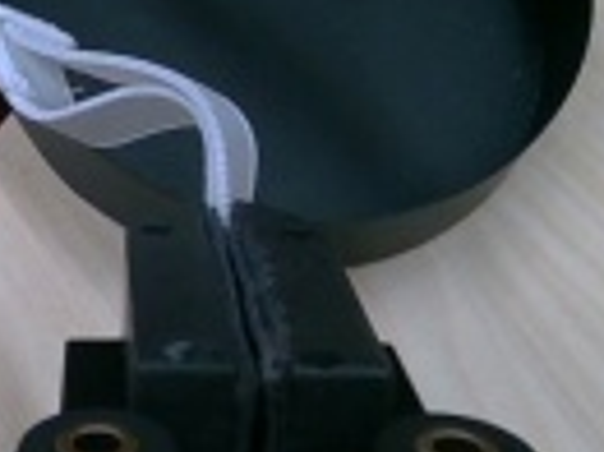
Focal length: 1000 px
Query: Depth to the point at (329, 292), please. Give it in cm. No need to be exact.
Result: about 9 cm
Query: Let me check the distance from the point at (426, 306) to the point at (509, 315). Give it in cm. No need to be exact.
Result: about 2 cm
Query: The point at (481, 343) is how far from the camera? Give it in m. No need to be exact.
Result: about 0.25 m
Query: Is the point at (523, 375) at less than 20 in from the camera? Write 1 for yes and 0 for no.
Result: 1
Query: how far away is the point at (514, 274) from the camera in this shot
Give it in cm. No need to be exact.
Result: about 26 cm
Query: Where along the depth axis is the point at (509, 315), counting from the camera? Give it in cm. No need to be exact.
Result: about 26 cm
